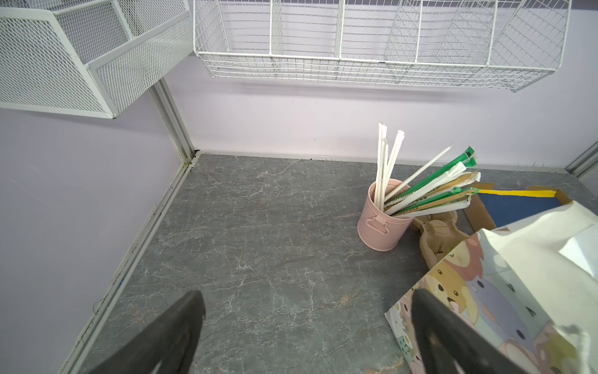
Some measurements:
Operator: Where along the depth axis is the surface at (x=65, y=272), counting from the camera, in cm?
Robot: 36.2
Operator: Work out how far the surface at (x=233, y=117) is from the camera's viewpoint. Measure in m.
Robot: 0.598
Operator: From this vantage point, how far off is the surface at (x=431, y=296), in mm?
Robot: 87
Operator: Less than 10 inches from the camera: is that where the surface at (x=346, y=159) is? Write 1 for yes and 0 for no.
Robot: 0
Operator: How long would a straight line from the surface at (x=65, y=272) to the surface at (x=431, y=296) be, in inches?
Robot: 21.6
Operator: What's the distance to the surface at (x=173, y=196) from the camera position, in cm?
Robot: 54.7
